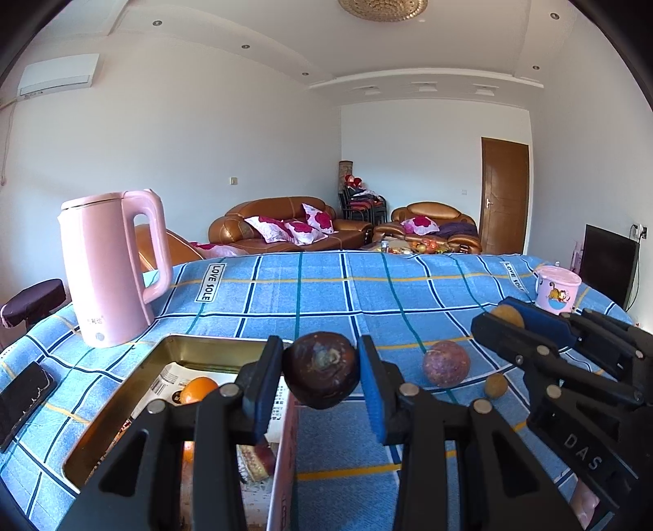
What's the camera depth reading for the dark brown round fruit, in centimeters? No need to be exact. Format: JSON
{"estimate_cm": 11}
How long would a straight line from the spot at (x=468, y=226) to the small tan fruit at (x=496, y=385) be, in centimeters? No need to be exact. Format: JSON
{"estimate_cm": 359}
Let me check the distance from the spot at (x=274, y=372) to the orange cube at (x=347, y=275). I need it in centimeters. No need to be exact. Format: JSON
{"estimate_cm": null}
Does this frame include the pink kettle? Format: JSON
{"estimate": true}
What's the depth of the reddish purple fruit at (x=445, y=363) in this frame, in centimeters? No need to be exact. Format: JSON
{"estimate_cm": 20}
